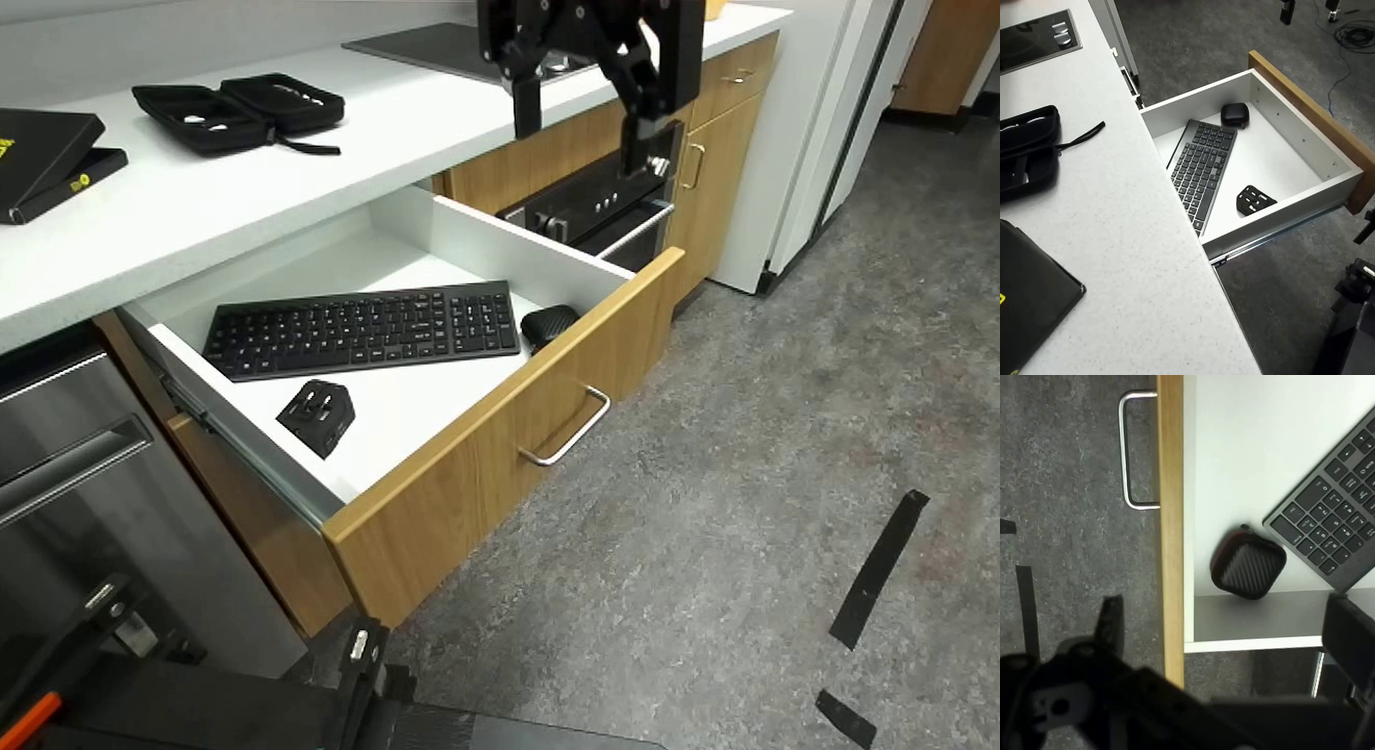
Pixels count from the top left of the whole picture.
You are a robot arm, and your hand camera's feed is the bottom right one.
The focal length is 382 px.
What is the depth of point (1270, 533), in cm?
42.9
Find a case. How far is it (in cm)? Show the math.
Pixel: (1249, 565)
Edge pixels: (1217, 546), (1274, 582)
Span in pixels = √((1274 - 1217)² + (582 - 546)²) = 67 px
Actual span ≈ 7.4 cm
Distance = focal length · actual span / span in pixels = 382 · 7.4 / 67 = 42.2 cm
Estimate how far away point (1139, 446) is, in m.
1.112
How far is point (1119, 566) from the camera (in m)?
1.253
